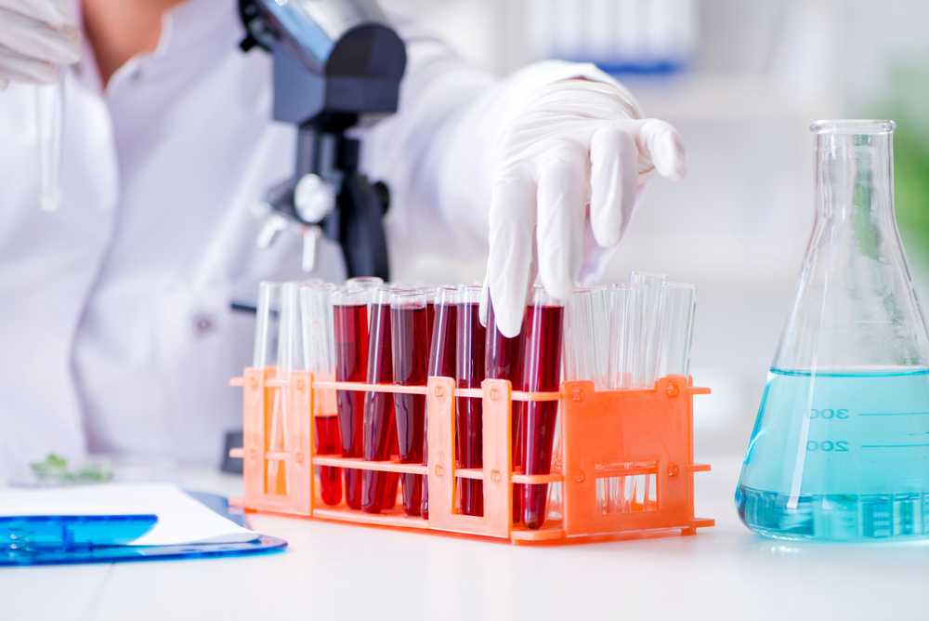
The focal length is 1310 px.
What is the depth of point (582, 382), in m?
0.762
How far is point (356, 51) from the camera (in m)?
1.025
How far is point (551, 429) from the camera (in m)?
0.769
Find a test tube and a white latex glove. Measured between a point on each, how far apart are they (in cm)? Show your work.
Test tube: pixel (540, 382), depth ≈ 76.1 cm
White latex glove: pixel (563, 187), depth ≈ 77.6 cm
Difference in the image plane ≈ 11.6 cm
Depth difference = 77.6 − 76.1 = 1.5 cm
Distance = √(difference in the image plane² + depth difference²) = √(11.6² + 1.5²) = 11.7 cm
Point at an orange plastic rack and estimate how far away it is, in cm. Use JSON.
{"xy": [579, 456], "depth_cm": 76.2}
